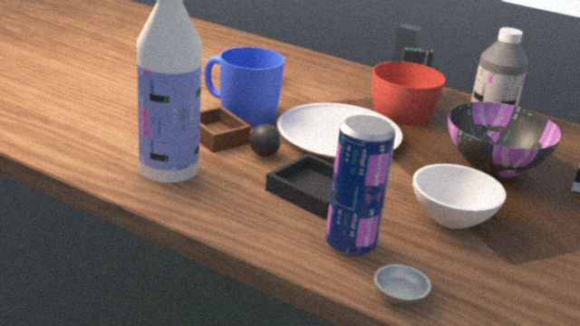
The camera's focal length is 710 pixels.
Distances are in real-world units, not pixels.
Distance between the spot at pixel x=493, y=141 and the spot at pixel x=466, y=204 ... 16.8 cm
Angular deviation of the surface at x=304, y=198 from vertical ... 1°
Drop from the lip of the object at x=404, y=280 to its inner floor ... 1.1 cm
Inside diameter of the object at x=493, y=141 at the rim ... 13.4 cm
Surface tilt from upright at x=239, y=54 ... 1°
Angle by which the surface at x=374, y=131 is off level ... 2°
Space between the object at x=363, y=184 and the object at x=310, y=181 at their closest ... 2.1 cm
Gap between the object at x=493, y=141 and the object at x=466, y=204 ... 3.8 cm
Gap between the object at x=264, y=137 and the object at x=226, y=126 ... 1.3 cm
